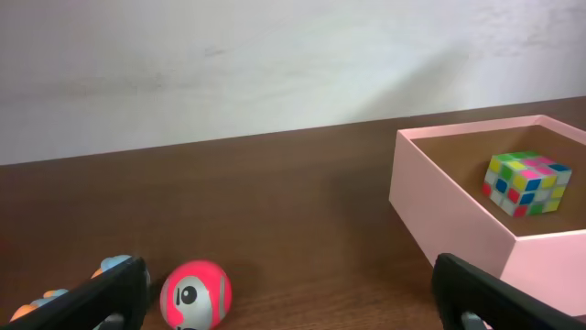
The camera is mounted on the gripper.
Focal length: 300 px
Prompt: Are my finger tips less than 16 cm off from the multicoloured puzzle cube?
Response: No

